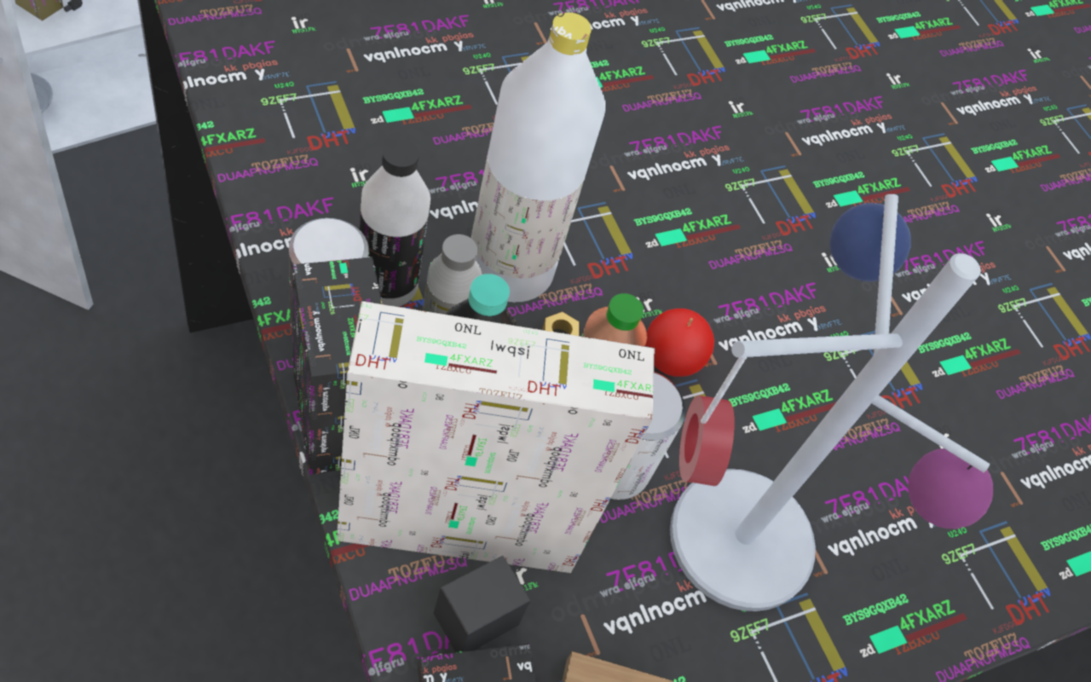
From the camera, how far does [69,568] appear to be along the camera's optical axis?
1693 mm

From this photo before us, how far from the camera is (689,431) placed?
2.375 ft

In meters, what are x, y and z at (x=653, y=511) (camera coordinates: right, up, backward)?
(0.096, -0.152, -1.005)

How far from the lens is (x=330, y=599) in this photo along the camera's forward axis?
1.74m

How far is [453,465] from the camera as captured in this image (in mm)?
808

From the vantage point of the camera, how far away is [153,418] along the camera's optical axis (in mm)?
1848

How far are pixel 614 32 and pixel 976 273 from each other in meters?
0.77

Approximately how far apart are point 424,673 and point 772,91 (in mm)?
805

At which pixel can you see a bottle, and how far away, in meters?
(538,160), 0.932 meters

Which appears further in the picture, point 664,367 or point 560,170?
point 664,367

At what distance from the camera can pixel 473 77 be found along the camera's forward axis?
1256mm

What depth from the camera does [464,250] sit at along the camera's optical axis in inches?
38.17

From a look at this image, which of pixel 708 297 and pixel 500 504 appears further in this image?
pixel 708 297

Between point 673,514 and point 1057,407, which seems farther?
point 1057,407

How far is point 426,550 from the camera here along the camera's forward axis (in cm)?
94.0

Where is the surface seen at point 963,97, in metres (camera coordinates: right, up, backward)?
(0.514, 0.299, -1.387)

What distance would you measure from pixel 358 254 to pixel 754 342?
0.43 m

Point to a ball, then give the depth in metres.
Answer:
(866, 241), 0.793 metres

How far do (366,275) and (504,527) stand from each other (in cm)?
22.5
